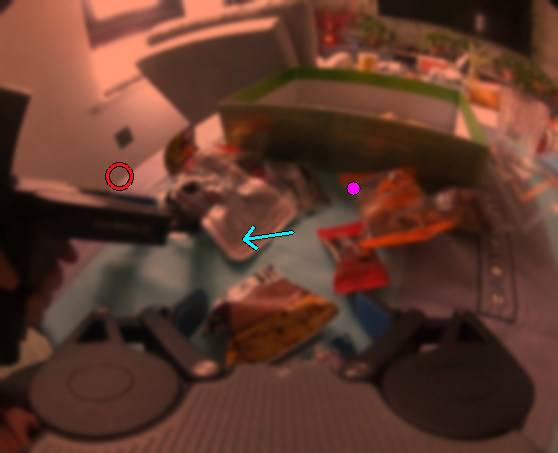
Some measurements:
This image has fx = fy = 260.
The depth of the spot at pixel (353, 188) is 21.0 centimeters.
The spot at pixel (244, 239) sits 19.5 centimeters from the camera.
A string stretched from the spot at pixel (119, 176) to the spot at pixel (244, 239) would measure 117.7 centimeters.
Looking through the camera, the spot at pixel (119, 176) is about 105.8 centimeters away.
